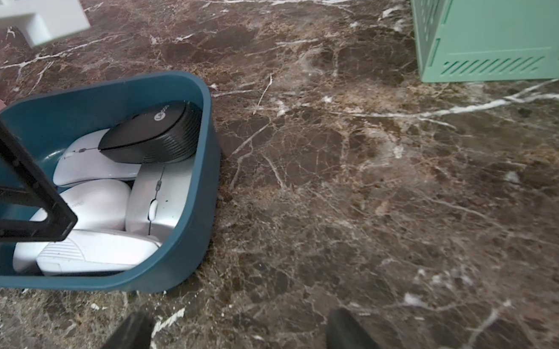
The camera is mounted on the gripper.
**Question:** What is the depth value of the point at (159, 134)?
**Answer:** Roughly 20.2 centimetres.

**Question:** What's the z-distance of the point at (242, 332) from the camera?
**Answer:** Roughly 18.5 centimetres.

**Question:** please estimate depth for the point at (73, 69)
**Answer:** Roughly 38.0 centimetres.

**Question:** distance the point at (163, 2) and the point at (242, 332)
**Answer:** Roughly 46.7 centimetres.

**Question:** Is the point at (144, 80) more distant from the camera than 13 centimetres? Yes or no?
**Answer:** Yes.

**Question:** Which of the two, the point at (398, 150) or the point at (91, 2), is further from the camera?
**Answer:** The point at (91, 2).

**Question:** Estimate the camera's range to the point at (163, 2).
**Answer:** Roughly 43.6 centimetres.

